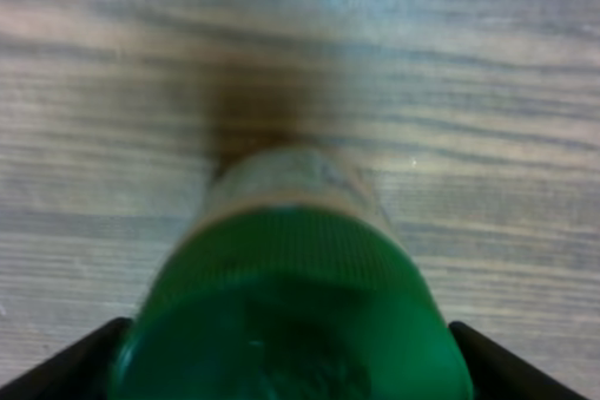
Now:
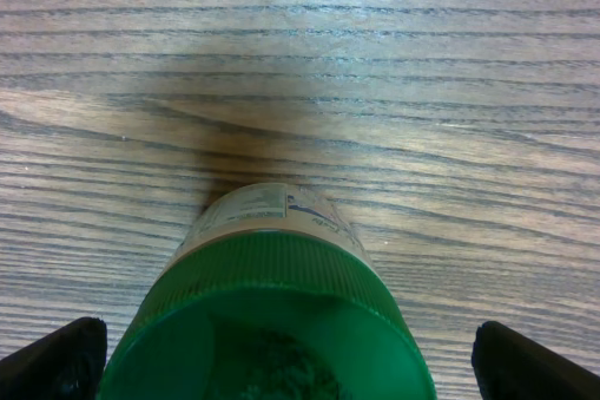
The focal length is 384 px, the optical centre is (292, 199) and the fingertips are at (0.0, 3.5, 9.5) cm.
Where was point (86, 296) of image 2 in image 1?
[95, 231]
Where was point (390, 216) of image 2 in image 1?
[419, 132]
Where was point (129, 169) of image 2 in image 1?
[127, 91]
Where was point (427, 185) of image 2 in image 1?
[461, 95]
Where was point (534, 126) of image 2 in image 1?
[593, 17]
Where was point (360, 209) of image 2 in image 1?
[385, 125]
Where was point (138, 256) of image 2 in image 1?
[145, 187]
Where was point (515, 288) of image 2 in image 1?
[560, 210]
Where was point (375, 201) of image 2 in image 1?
[402, 115]
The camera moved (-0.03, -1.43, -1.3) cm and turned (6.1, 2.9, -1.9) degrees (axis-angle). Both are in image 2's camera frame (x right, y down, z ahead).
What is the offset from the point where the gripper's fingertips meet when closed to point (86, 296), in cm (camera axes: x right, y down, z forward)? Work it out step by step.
In image 1: (95, 231)
Lens distortion: small
Corrected for the turn = (95, 231) rotated by (-6.1, -2.9, 1.9) degrees = (65, 267)
Parallax in y = 267 - 296 = -29 px
Pixels from centre = 267 - 199 = 68 px
Depth = (focal length * move down - pixels from centre * move ahead) / parallax = (384 * (-1.43) - 68 * (-1.3)) / (-29) = (-549.12 - (-88.4)) / (-29) = -460.72 / (-29) = 15.9 cm
Right of the camera = (x - centre x) * depth / focal length = (86 - 292) * 15.9 / 384 = -8.5 cm
Down from the camera = (y - centre y) * depth / focal length = (296 - 199) * 15.9 / 384 = 4.0 cm
From the fingertips = (right, down, depth) - fingertips = (-8.5, 4.0, 15.9) - (0.0, 3.5, 9.5) = (-8.5, 0.5, 6.4) cm
Between the fingers? no
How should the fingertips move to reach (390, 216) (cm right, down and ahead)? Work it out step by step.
In image 1: (419, 132)
Lens distortion: small
Corrected for the turn = (419, 132) rotated by (-6.1, -2.9, 1.9) degrees = (398, 178)
Parallax in y = 178 - 216 = -38 px
Pixels from centre = 178 - 199 = -21 px
Depth = (focal length * move down - pixels from centre * move ahead) / parallax = (384 * (-1.43) - (-21) * (-1.3)) / (-38) = (-549.12 - 27.3) / (-38) = -576.42 / (-38) = 15.2 cm
Right of the camera = (x - centre x) * depth / focal length = (390 - 292) * 15.2 / 384 = 3.9 cm
Down from the camera = (y - centre y) * depth / focal length = (216 - 199) * 15.2 / 384 = 0.7 cm
From the fingertips = (right, down, depth) - fingertips = (3.9, 0.7, 15.2) - (0.0, 3.5, 9.5) = (3.9, -2.8, 5.7) cm
Between the fingers? no
